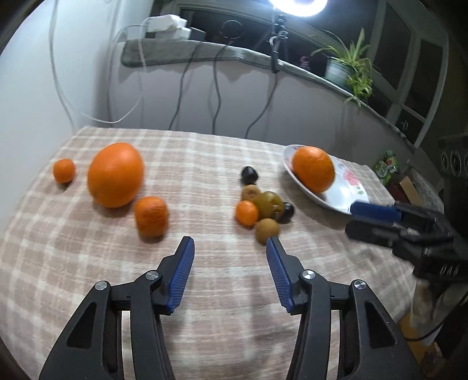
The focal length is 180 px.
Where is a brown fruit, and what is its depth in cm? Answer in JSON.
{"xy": [267, 229], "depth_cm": 17.8}
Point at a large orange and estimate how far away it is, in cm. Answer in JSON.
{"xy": [116, 172], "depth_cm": 14.6}
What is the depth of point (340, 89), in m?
0.450
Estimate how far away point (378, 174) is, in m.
0.710
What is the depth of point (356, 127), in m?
0.566
